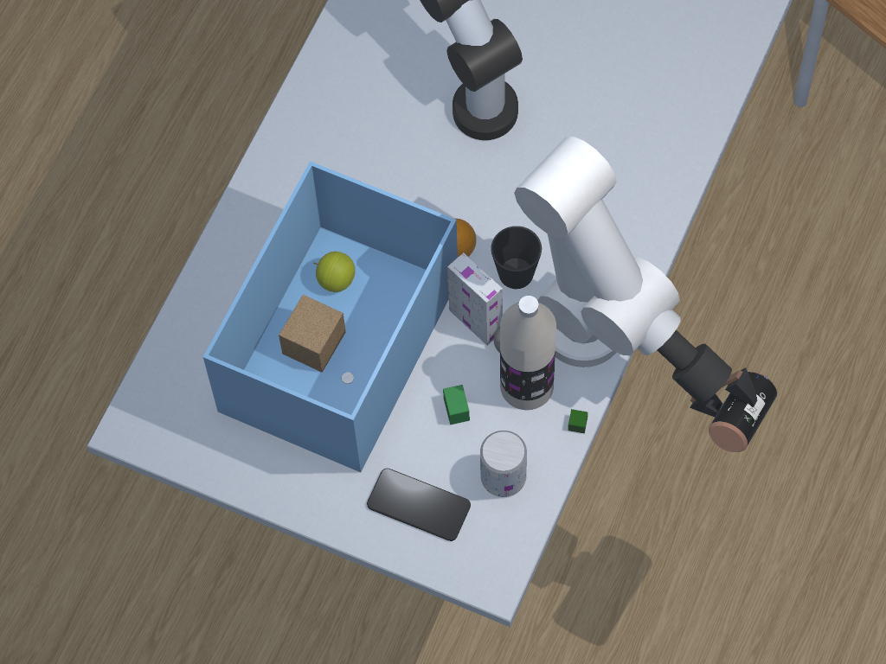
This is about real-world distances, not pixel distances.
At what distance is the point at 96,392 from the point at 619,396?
1037 mm

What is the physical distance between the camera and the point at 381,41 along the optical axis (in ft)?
14.232

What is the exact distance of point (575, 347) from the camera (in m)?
4.044

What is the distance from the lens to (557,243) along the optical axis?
3782 mm

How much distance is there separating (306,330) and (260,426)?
174 mm

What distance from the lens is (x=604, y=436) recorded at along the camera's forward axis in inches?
190.94

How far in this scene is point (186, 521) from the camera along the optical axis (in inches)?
188.76

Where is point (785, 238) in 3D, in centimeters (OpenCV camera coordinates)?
(69.5, -19.1, 502.2)

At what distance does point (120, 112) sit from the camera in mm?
5179

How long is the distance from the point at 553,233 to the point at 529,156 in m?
0.540

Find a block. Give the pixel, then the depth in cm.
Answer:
(456, 405), 399.9 cm

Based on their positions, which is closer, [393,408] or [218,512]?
[393,408]

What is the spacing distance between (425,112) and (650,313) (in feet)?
2.283

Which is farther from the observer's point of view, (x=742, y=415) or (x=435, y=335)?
(x=435, y=335)

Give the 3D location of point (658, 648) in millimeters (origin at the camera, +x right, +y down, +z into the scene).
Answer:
(406, 598, 4666)

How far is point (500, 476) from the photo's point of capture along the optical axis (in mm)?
3891

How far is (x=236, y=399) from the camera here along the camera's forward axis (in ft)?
12.966

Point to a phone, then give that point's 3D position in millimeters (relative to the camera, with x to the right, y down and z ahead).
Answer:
(419, 504), at (-38, 277, 3965)
